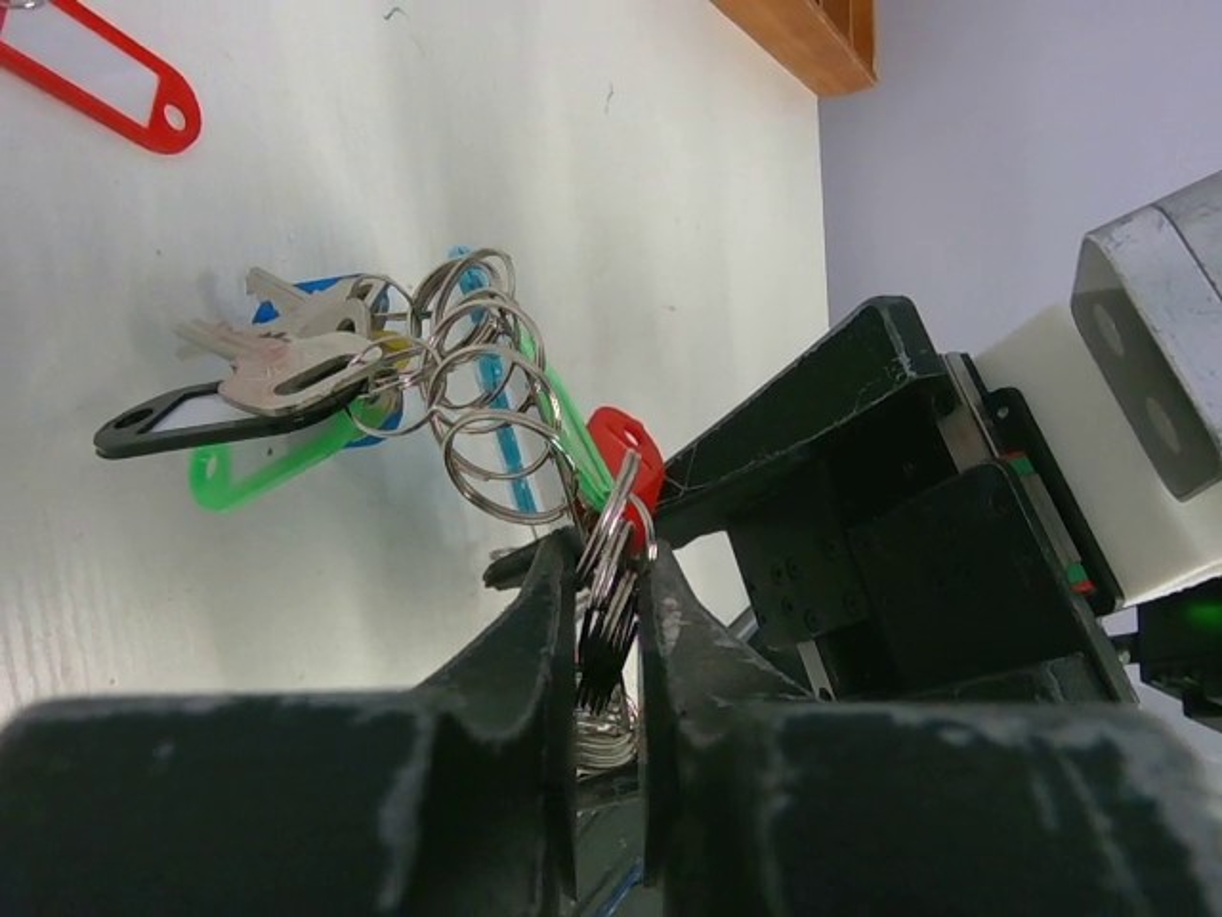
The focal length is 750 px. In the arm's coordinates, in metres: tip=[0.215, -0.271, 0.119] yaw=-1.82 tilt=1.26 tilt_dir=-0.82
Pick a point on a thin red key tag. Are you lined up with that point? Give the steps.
Thin red key tag: pixel (58, 46)
Going straight down, the gripper lands at: (271, 539)
Offset right in the picture: about -0.056 m
Offset up in the picture: about 0.108 m
Picture right, in the arm's axes = (cos(yaw), sin(yaw)) = (cos(-1.82), sin(-1.82)) = (-0.247, -0.969)
Picture up, in the arm's axes = (-sin(yaw), cos(yaw)) = (0.969, -0.247)
Move = offset right * picture right + offset up * picture up = -0.056 * (-0.247, -0.969) + 0.108 * (0.969, -0.247) = (0.118, 0.028) m
Target = tip + move = (0.215, -0.271) + (0.118, 0.028) = (0.333, -0.243) m
Distance to move = sqrt(0.118^2 + 0.028^2) = 0.121 m
Lined up (within 0.02 m)? 0.121 >= 0.02, so no
